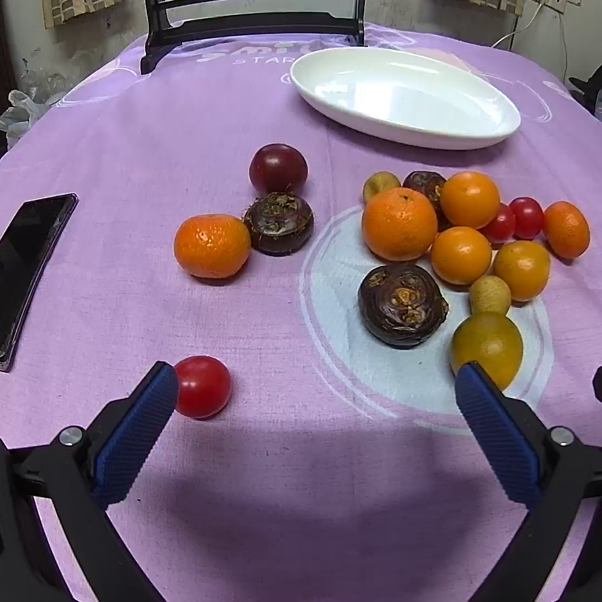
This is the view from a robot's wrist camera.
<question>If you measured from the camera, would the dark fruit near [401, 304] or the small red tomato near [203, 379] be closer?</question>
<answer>Of the two, the dark fruit near [401, 304] and the small red tomato near [203, 379], the one nearest the camera is the small red tomato.</answer>
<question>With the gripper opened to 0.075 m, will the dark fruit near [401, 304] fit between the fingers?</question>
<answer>yes</answer>
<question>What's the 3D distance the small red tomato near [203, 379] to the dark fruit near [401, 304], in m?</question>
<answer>Taking depth into account, the small red tomato near [203, 379] and the dark fruit near [401, 304] are 0.097 m apart.</answer>
